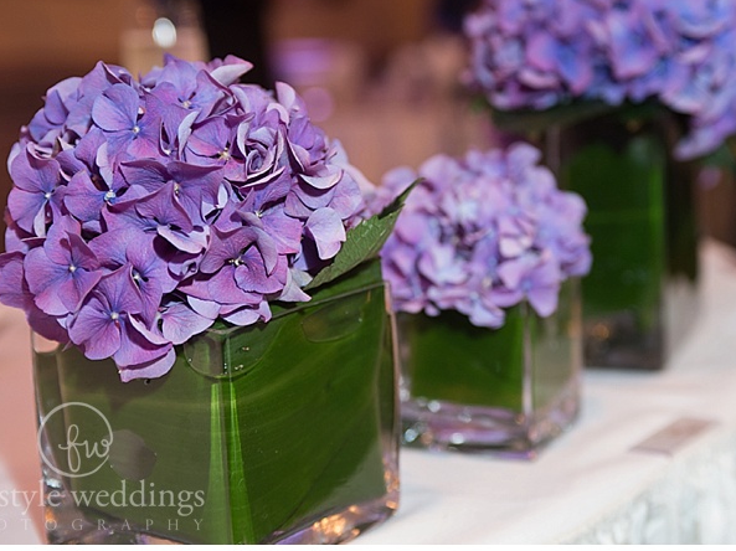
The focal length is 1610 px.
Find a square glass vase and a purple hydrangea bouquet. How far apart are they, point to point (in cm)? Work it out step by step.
Square glass vase: at (232, 432), depth ≈ 71.6 cm
Purple hydrangea bouquet: at (201, 309), depth ≈ 70.2 cm
Gap across the image ≈ 5.7 cm
Depth gap = 71.6 − 70.2 = 1.4 cm
Total distance = √(gap across the image² + depth gap²) = √(5.7² + 1.4²) = 5.9 cm
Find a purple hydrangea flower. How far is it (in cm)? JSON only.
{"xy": [166, 209], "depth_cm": 69.7}
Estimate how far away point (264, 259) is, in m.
0.708
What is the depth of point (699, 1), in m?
1.020
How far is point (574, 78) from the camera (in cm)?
102.9
